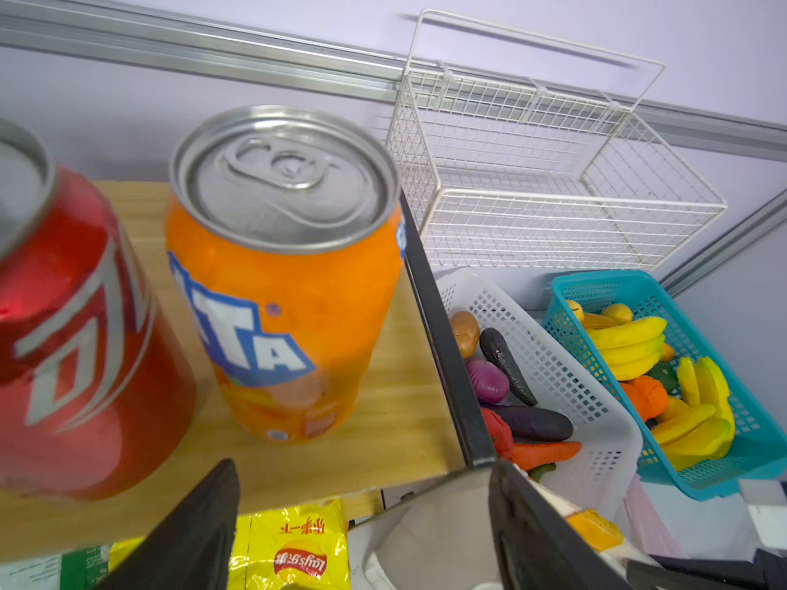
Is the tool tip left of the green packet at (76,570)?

No.

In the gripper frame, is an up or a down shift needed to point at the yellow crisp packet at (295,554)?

You'd move down.

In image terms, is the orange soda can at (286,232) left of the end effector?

Yes.

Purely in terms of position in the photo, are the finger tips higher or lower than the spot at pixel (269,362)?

The finger tips are lower in the photo.

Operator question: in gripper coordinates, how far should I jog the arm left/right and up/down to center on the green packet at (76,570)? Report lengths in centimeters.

The gripper should go 18.8cm to the left and 16.1cm down.

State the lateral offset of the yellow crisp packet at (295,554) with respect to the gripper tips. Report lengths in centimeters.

Something like 5.3cm to the left.

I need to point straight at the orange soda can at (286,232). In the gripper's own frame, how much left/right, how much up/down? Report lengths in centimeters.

You'd move 1.7cm to the left and 6.6cm up.

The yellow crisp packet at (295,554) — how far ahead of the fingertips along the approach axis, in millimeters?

I'd say 79mm.

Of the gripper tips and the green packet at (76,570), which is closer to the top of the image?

The gripper tips are nearer the top of the image than the green packet at (76,570).

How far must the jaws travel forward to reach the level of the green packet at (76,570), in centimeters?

5.7cm.

